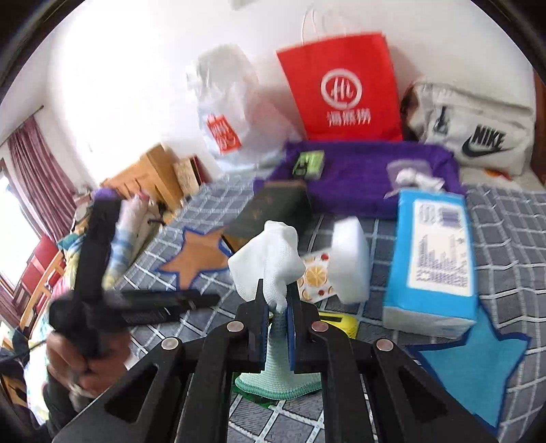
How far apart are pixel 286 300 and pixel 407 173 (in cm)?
30.2

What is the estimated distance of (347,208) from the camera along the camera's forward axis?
0.294 meters

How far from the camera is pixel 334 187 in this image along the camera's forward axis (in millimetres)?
362

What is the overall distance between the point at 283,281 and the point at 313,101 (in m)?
0.423

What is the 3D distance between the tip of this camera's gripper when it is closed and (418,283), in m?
0.117

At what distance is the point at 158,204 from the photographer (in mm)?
1125

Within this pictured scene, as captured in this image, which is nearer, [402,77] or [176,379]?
[176,379]

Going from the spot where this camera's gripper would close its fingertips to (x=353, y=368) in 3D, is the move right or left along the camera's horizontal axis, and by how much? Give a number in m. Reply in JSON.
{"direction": "right", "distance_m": 0.023}

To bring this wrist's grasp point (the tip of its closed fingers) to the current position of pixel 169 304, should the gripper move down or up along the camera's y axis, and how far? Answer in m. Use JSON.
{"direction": "down", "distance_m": 0.021}

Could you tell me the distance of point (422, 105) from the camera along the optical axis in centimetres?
29.3

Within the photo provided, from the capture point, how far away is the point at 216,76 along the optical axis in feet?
1.125

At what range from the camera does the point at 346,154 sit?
1.379 feet

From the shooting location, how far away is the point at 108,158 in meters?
1.195

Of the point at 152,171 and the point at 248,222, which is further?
the point at 152,171

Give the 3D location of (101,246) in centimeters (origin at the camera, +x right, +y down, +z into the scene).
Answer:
(-13.5, 1.1, 12.0)

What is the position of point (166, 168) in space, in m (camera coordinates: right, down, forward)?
(-0.526, -0.305, 0.870)

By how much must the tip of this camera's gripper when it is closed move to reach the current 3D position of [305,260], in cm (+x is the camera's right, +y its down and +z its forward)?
(3.5, 0.0, 13.2)

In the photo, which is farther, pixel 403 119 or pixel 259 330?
pixel 403 119

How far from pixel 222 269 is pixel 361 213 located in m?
0.223

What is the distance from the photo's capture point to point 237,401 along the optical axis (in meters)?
0.163

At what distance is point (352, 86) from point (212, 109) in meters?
0.307

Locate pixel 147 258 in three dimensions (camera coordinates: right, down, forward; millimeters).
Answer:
(-282, 57, 393)

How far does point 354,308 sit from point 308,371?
159 mm

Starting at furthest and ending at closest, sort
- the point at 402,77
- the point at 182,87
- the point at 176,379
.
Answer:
the point at 182,87
the point at 402,77
the point at 176,379

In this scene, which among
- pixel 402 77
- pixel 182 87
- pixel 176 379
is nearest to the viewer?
pixel 176 379

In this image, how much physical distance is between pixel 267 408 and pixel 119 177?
62.42 inches

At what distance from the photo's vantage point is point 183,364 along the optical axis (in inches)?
2.39
